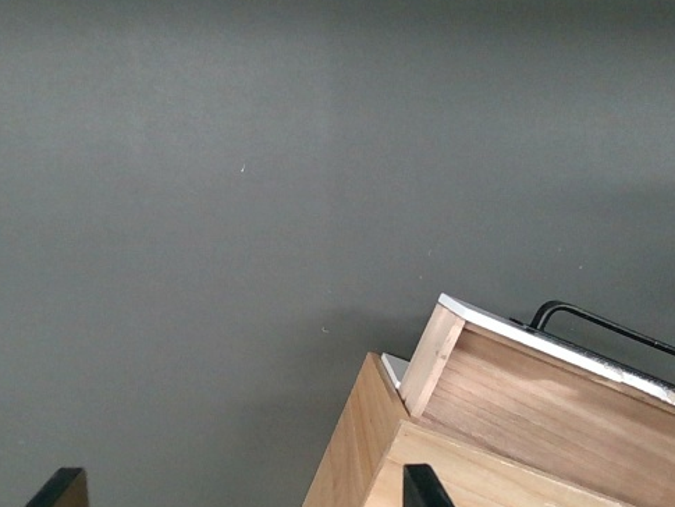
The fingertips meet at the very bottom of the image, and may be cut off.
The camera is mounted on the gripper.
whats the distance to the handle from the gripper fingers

Approx. 413 mm.

